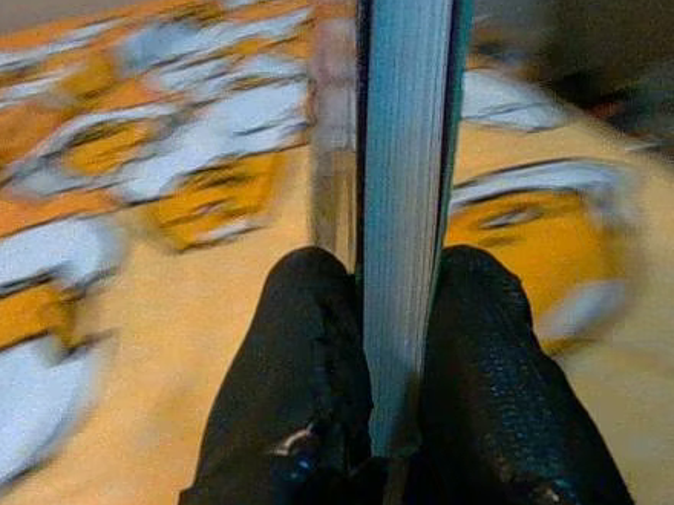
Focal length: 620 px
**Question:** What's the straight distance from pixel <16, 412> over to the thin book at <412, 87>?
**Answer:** I get 32.5 cm.

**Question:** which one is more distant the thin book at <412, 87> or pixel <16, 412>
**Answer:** Farther: pixel <16, 412>

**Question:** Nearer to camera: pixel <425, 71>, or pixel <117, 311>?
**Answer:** Pixel <425, 71> is closer.

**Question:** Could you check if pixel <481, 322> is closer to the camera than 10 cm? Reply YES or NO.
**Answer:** YES

